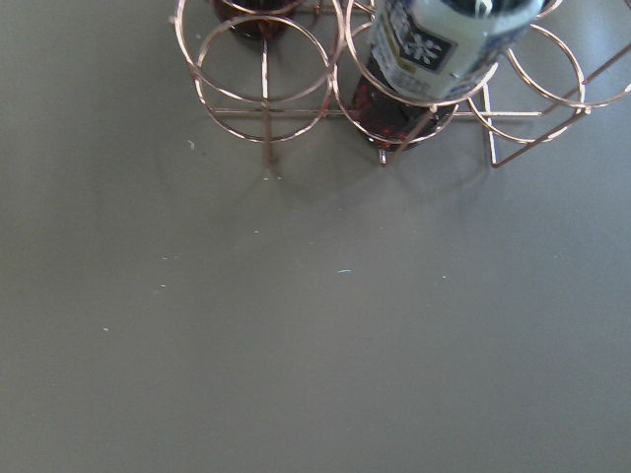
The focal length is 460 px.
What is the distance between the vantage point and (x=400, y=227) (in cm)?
32.2

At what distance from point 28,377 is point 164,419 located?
8.9 centimetres

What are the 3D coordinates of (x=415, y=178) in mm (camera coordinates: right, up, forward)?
(72, 43, 330)

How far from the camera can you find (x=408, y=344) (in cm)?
30.8

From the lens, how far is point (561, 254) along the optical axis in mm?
328

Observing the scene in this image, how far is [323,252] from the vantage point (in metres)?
0.314

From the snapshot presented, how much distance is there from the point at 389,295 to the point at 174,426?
0.532 feet

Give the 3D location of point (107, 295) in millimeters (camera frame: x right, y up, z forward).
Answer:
(-134, -37, 296)

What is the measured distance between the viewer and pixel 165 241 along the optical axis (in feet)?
1.001

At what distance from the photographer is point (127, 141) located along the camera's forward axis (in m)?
0.317

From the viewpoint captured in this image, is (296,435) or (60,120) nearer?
(296,435)

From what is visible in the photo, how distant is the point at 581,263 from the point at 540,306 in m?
0.045

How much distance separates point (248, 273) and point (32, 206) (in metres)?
0.151

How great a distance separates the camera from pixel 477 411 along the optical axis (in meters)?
0.304

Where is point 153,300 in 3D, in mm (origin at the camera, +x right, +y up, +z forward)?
(-105, -40, 298)

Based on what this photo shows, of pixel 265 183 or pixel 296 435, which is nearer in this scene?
pixel 296 435

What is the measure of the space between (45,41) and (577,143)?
400 mm

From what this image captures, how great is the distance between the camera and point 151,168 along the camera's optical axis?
0.314 meters

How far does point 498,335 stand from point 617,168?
0.527ft

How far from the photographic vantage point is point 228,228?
0.311 m

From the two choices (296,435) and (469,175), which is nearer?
(296,435)
